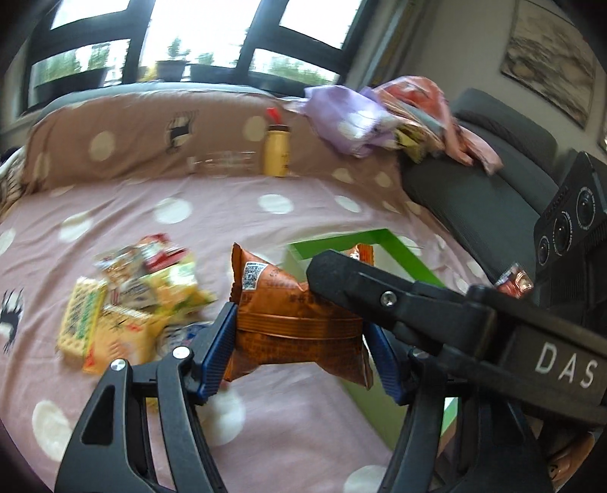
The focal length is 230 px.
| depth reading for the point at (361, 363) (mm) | 101 |
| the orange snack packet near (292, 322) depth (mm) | 95 |
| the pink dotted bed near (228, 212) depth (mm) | 398 |
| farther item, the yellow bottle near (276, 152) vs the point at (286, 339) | yellow bottle near (276, 152) |
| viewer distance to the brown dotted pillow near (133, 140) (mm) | 383 |
